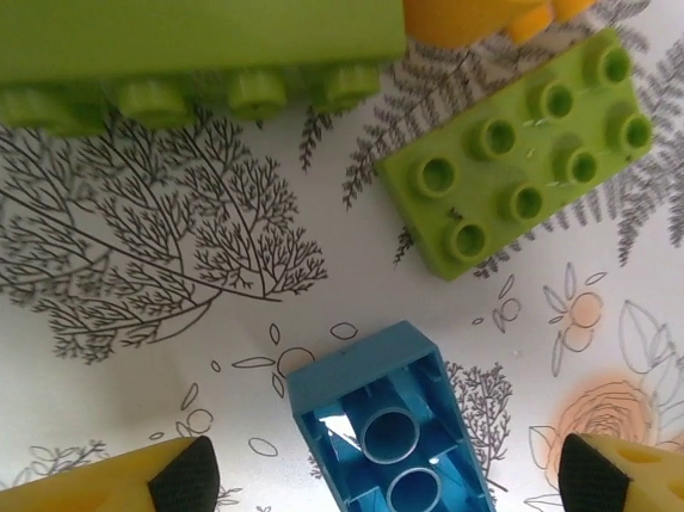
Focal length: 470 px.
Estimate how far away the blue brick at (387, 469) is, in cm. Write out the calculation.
Actual span ≈ 3.1 cm
Edge pixels: (330, 491), (469, 440)
Span in the image = sqrt((469 - 330)^2 + (491 - 440)^2) = 148 px
Distance from the camera = focal length * actual span / span in the image = 470 * 3.1 / 148 = 9.8 cm
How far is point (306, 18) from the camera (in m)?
0.068
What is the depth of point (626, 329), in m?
0.137
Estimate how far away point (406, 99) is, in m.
0.105
